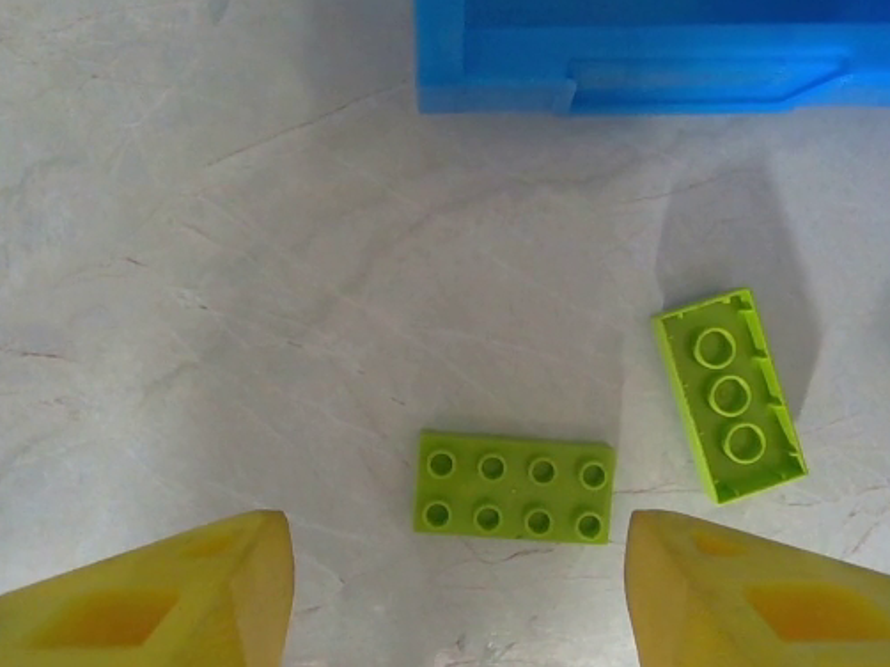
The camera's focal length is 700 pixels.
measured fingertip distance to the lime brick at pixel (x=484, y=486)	13.0 cm
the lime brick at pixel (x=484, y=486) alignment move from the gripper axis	right by 1.0 cm; down by 8.1 cm
